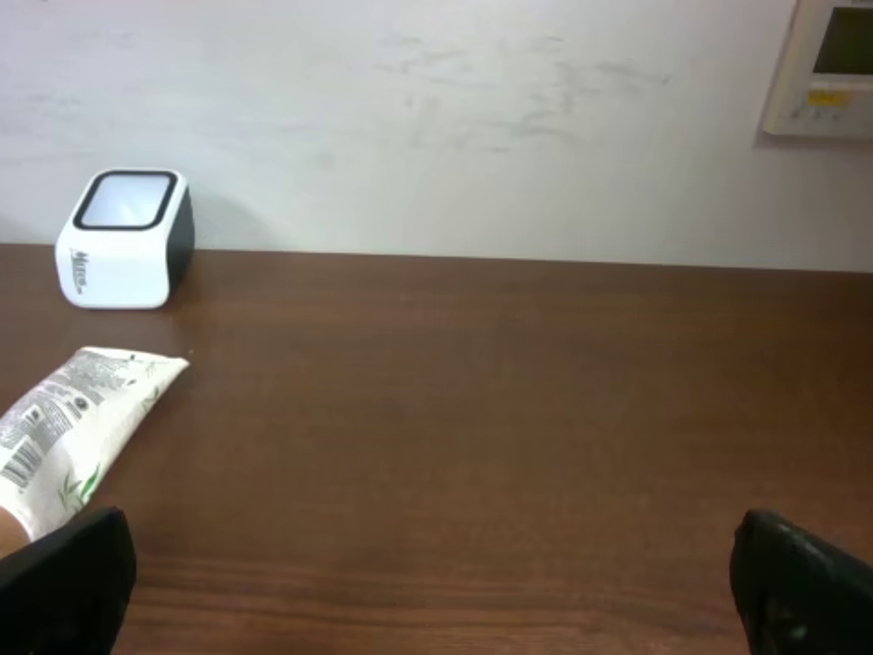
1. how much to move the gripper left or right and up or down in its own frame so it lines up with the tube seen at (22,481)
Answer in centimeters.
It's 18.0 centimetres to the left and 10.0 centimetres down in the gripper's frame.
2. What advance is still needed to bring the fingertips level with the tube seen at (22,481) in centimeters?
Close to 13.5 centimetres.
